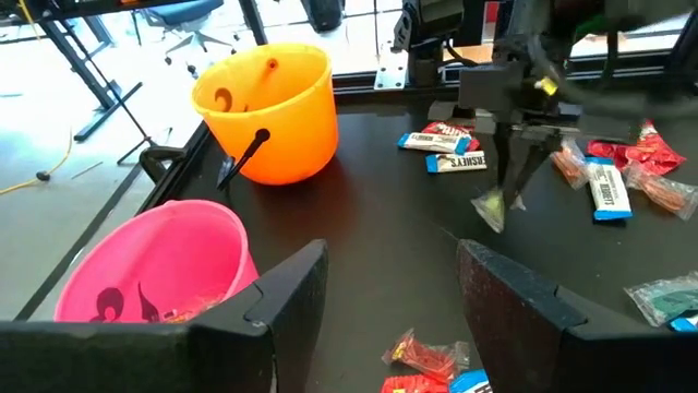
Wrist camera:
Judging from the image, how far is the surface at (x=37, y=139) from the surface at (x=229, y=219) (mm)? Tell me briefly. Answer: roughly 3083mm
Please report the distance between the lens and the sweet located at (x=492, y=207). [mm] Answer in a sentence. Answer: The depth is 346mm.
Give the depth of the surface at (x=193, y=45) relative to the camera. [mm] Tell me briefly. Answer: Roughly 3198mm.
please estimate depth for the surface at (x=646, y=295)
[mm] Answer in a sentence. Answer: The surface at (x=646, y=295) sits about 303mm away.
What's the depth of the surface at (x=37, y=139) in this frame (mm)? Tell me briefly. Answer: 2482mm or so.
